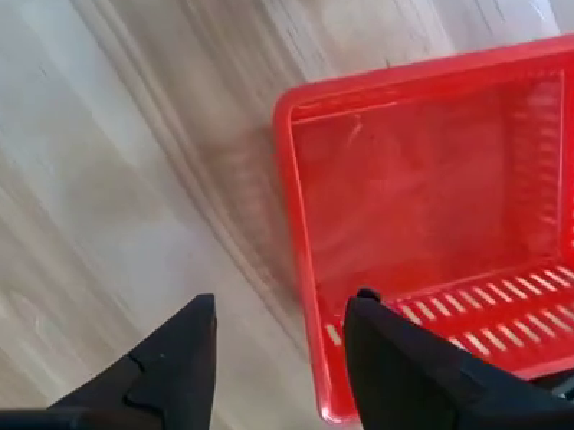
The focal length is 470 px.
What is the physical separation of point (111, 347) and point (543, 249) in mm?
204

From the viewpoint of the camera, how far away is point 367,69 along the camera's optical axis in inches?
7.68

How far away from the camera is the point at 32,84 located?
6.41 inches

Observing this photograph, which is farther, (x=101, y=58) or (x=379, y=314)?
(x=101, y=58)

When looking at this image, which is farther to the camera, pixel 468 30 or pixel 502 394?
pixel 468 30

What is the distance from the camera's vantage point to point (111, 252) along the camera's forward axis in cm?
18.4

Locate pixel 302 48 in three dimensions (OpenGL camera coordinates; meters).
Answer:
(0.005, 0.065, -0.186)

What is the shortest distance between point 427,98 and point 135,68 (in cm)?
11.8

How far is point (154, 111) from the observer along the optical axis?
176mm

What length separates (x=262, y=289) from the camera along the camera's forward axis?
0.673 ft

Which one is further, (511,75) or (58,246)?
(511,75)

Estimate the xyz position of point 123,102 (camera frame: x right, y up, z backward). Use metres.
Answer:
(-0.062, 0.042, -0.173)

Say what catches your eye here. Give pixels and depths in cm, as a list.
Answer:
- loose red basket [461, 219]: 22.2 cm

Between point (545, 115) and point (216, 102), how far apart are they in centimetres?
14.4

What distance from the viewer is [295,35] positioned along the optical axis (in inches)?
7.25

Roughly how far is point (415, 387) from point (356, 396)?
0.087 feet

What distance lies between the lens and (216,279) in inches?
7.82

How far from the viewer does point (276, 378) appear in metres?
0.217
